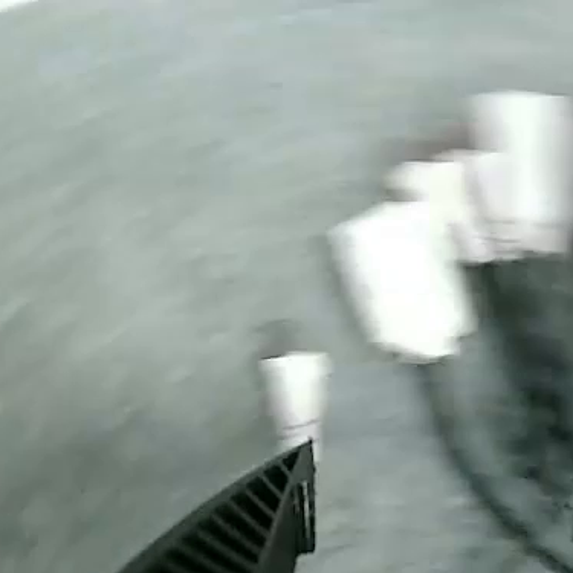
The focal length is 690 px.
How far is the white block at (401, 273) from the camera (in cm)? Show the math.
Physical size ≈ 5.9 cm
Edges: (378, 205), (430, 360)
Size in pixels = sqrt((430 - 378)^2 + (360 - 205)^2) = 163 px
Distance = focal length * physical size / size in pixels = 690 * 5.9 / 163 = 25.0 cm
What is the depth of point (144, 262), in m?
0.287
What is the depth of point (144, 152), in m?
0.302
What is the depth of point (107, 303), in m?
0.285
